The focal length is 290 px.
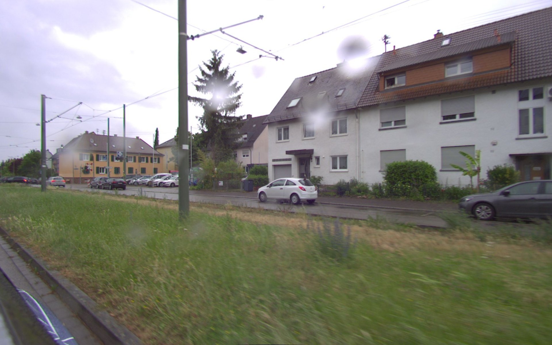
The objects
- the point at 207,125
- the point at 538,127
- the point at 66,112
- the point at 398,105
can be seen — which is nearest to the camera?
the point at 538,127

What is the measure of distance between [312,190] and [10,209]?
521 inches

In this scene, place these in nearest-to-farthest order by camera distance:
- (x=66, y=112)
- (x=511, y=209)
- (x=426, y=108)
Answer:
1. (x=511, y=209)
2. (x=426, y=108)
3. (x=66, y=112)

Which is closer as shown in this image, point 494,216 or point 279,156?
point 494,216

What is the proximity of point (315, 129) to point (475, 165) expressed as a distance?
1151 centimetres

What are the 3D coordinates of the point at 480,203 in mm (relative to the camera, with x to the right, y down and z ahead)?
(7506, 1129, 10309)

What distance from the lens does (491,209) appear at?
10.0m

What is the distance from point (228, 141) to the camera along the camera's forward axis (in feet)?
101

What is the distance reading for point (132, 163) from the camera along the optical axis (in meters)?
68.8

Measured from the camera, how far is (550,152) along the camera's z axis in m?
14.2

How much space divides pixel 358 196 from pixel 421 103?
7228mm

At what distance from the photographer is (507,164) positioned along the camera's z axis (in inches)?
625

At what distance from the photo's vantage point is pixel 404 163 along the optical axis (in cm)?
1736

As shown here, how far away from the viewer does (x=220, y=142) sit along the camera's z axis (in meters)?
29.2

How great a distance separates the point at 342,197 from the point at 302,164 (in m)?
7.12

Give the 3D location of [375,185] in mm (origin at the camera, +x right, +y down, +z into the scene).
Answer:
(7478, 985, 20765)

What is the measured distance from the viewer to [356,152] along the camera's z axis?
2178 cm

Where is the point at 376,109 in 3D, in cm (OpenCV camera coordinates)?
(757, -439, 2074)

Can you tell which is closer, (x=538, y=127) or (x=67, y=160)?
(x=538, y=127)

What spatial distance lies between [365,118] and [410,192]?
272 inches

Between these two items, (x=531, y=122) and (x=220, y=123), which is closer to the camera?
(x=531, y=122)

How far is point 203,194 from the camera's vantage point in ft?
85.3

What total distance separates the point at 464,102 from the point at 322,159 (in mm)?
10327
